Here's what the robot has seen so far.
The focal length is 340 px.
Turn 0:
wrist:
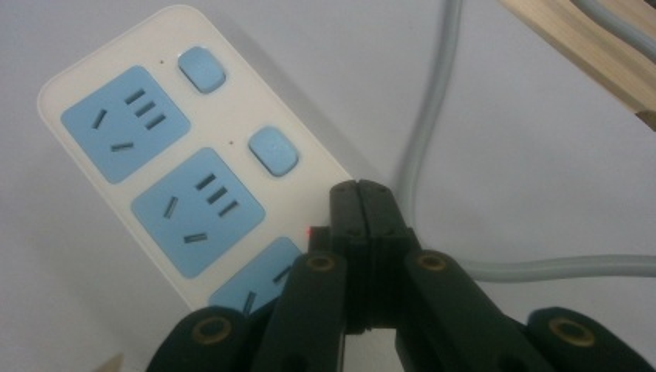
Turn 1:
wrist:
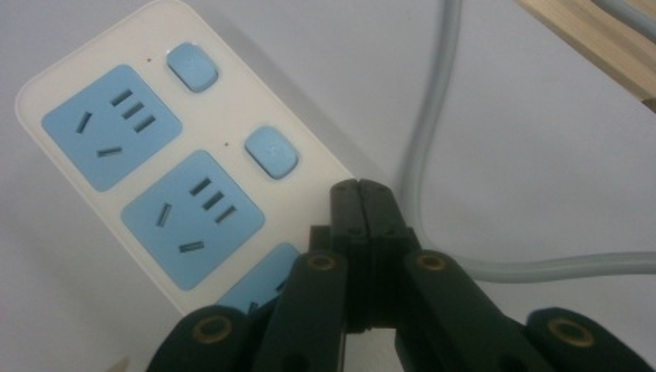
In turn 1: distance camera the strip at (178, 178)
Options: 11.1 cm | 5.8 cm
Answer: 11.1 cm
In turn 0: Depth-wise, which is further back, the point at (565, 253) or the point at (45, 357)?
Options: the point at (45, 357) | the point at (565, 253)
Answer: the point at (565, 253)
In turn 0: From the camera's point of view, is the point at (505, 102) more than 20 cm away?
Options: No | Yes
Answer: No
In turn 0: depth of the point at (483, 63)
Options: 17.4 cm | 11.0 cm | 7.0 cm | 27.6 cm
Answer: 17.4 cm
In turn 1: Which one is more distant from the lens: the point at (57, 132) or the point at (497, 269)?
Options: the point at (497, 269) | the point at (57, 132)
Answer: the point at (497, 269)
